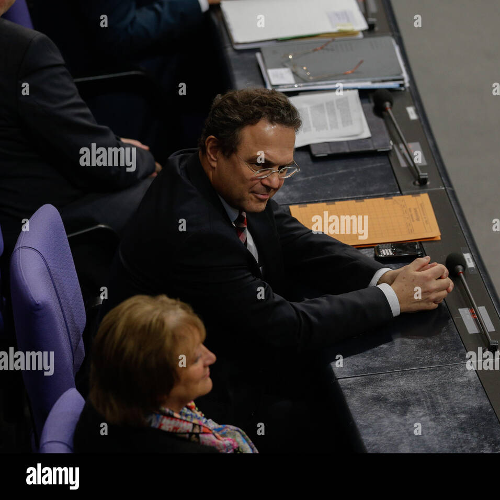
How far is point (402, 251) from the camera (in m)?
4.32
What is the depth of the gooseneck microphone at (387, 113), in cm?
527.3
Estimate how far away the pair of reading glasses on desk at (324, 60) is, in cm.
557.8
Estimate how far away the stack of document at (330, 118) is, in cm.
520.7
